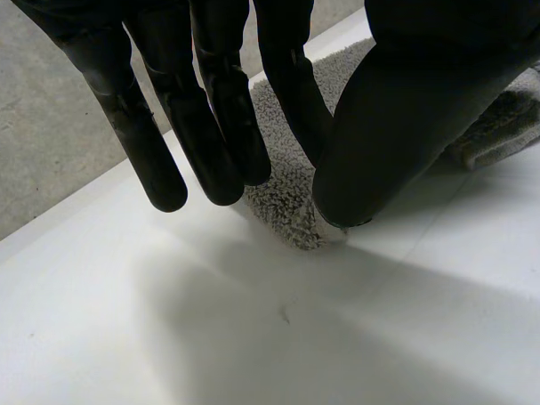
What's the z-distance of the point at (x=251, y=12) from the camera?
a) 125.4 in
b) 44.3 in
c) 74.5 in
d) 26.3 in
d
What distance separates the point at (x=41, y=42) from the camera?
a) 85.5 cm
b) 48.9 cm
b
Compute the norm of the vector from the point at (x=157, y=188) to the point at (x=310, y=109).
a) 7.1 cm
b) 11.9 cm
a
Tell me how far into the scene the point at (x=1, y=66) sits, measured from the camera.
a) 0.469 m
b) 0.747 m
a
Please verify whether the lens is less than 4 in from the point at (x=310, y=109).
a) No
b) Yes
a
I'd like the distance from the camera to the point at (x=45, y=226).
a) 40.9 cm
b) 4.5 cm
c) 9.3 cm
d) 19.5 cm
a
